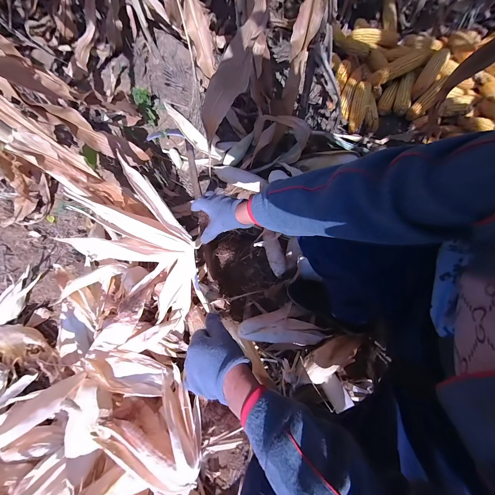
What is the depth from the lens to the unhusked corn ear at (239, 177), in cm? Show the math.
Edge pixels: (213, 166), (265, 186)
Physical size across the line of sight ≈ 19.2 cm
Size in the image = √((265 - 213)² + (186 - 166)²) = 56 px
Focal length ≈ 240 px
Depth = focal length · physical size / size in the image = 240 · 19.2 / 56 = 82.3 cm
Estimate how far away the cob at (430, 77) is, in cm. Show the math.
Edge pixels: (445, 48), (413, 99)
Physical size across the line of sight ≈ 22.0 cm
Size in the image = √((445 - 413)² + (99 - 48)²) = 60 px
Depth = focal length · physical size / size in the image = 240 · 22.0 / 60 = 88.0 cm
